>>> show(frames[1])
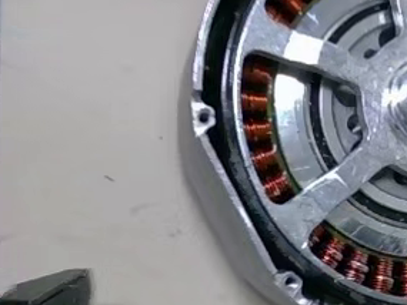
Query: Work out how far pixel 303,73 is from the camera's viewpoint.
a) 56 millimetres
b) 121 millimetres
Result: b
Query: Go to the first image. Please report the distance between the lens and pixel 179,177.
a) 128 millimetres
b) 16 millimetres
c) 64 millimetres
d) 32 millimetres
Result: a
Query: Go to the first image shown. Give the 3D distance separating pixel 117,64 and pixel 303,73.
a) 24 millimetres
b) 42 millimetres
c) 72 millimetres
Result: b
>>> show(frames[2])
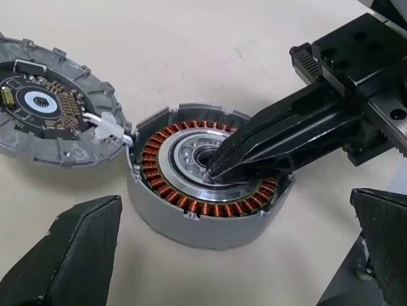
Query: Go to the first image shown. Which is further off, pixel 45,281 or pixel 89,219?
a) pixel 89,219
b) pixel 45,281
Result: a
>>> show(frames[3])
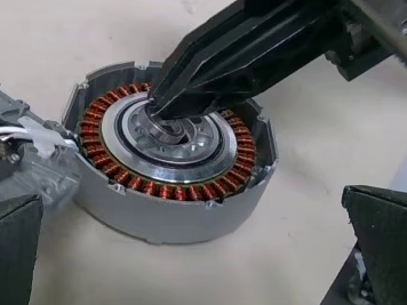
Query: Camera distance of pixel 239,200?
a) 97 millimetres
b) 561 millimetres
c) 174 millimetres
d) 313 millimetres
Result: c
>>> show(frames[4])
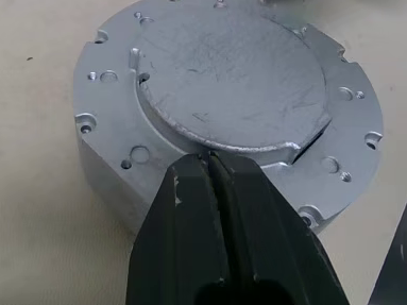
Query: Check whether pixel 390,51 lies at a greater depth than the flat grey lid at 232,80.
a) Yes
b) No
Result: a
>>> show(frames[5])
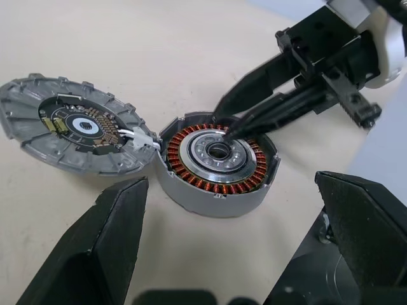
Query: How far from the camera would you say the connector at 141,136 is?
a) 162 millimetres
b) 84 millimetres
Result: a
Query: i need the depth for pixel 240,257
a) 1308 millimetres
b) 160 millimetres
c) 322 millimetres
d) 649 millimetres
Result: b
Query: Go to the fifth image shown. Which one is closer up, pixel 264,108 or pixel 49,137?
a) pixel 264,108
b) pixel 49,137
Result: b
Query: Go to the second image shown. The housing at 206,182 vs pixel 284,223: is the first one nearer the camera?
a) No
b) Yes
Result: b
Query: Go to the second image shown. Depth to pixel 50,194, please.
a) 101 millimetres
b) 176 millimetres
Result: b
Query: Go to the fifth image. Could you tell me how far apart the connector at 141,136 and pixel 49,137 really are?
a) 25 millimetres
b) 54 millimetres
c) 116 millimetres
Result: b
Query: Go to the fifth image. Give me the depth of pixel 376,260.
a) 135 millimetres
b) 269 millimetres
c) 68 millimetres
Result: c
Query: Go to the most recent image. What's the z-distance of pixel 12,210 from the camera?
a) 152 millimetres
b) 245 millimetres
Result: a
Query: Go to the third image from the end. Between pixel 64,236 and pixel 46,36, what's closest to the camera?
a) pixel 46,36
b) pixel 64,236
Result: b
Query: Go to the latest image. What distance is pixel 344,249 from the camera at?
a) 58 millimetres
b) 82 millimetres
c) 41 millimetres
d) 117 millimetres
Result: b
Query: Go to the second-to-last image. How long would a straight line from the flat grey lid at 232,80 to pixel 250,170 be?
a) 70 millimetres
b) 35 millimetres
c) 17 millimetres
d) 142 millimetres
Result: b
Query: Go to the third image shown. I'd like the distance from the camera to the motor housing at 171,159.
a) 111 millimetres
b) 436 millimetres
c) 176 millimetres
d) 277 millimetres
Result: c
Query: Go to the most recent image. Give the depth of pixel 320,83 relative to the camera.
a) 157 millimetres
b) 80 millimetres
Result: a
